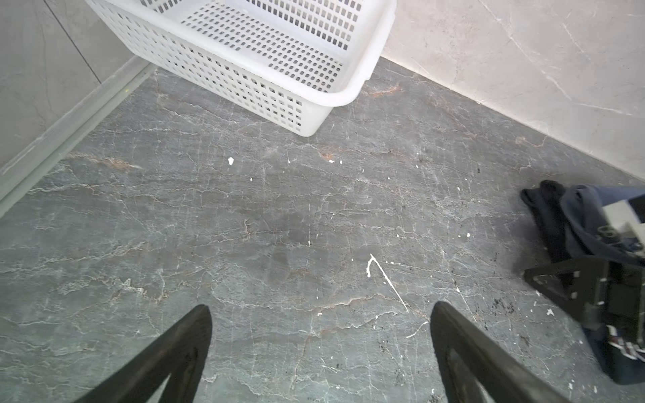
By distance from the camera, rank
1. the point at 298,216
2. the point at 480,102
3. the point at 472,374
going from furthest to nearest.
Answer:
the point at 480,102 > the point at 298,216 > the point at 472,374

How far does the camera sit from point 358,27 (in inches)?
14.29

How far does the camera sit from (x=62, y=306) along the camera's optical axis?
18.8 cm

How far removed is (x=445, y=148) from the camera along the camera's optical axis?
1.261 feet

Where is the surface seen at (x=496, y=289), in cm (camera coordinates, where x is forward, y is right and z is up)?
(29.1, 22.6, -11.3)

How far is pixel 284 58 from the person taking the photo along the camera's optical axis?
0.384m

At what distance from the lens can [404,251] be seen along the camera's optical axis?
0.931 feet

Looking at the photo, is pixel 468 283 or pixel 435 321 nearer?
pixel 435 321

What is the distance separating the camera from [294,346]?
0.213m

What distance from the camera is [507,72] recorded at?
16.94 inches

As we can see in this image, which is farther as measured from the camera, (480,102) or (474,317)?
(480,102)

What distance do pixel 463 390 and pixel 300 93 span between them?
0.226 meters

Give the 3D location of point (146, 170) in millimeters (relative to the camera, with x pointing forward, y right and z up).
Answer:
(252, -196, 27)

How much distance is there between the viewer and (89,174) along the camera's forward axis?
0.777 feet

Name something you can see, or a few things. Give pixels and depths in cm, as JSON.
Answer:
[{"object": "darker cloth", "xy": [545, 205], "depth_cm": 36.1}]

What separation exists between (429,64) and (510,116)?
0.212m

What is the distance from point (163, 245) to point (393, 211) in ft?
0.880

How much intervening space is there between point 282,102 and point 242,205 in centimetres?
12.3
